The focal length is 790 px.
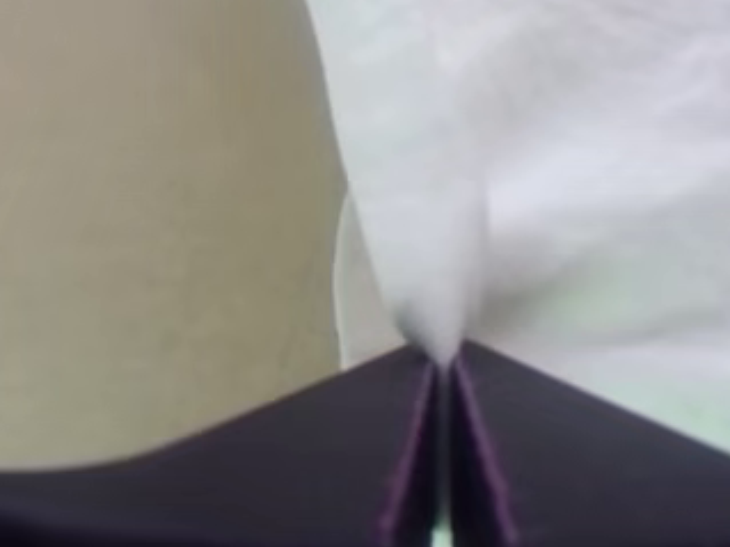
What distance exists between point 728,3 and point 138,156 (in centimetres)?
18.4

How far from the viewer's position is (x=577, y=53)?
209 mm

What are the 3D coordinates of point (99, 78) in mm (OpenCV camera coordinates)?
(-78, -54, 215)

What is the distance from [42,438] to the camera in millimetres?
202

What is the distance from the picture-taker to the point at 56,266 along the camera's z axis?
208 mm

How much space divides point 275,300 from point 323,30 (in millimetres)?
77

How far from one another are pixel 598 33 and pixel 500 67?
0.033 meters

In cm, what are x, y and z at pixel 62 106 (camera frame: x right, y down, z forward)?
(-8.8, -4.6, 21.3)

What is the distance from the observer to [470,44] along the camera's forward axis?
20.7 cm

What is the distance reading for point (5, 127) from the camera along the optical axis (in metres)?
0.211

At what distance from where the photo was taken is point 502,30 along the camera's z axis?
209 millimetres

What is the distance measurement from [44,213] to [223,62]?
0.220 ft

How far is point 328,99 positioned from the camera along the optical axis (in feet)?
0.720

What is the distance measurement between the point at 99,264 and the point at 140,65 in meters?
0.058

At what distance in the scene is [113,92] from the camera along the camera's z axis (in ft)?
0.705

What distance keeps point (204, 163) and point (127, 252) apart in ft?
0.108

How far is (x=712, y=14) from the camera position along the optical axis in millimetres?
215

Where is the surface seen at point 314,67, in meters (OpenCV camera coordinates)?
(-0.015, -0.059, 0.221)
